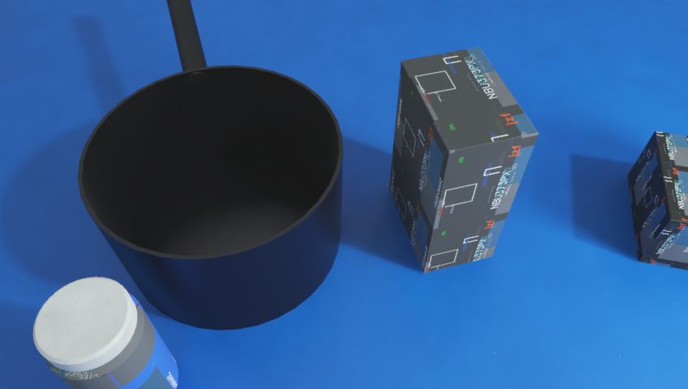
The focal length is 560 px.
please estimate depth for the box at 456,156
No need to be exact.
I'd say 15 inches.
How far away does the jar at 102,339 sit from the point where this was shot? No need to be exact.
It's about 13 inches away.
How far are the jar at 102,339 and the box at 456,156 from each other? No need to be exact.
That's roughly 10 inches.
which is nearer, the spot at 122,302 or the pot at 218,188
That's the spot at 122,302.
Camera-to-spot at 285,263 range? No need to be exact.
I'd estimate 16 inches.
